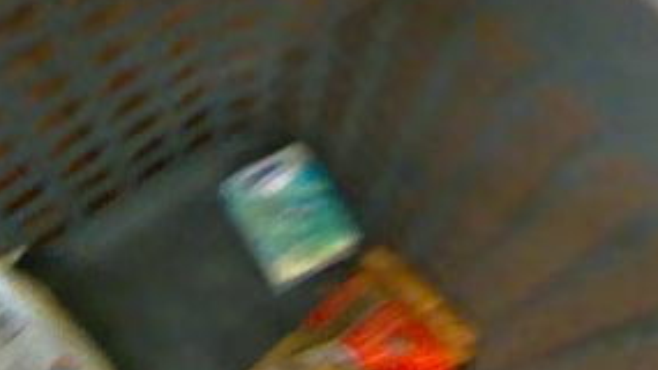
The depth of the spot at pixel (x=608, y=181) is 27.9 centimeters.
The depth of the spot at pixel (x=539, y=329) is 35.7 centimeters.
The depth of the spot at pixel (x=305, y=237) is 44.7 centimeters.
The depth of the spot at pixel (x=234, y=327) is 44.1 centimeters.
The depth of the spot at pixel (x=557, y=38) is 26.4 centimeters.
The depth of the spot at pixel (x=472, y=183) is 35.3 centimeters.
